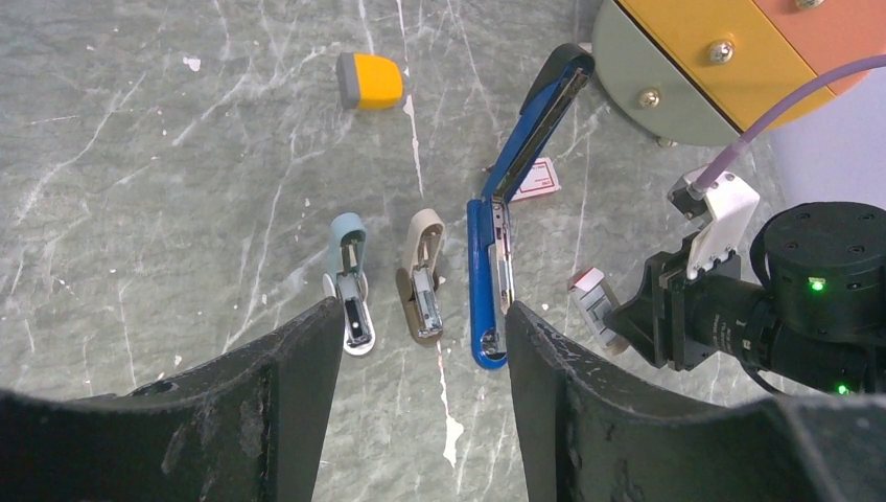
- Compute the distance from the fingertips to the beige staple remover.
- Around 212 millimeters to the beige staple remover.
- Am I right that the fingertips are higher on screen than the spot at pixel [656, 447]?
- Yes.
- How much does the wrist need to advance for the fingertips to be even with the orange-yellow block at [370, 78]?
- I'd say 275 millimeters.
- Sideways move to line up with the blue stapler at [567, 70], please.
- Around 92 millimeters right.
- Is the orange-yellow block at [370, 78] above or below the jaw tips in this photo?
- In the photo, the orange-yellow block at [370, 78] is above the jaw tips.
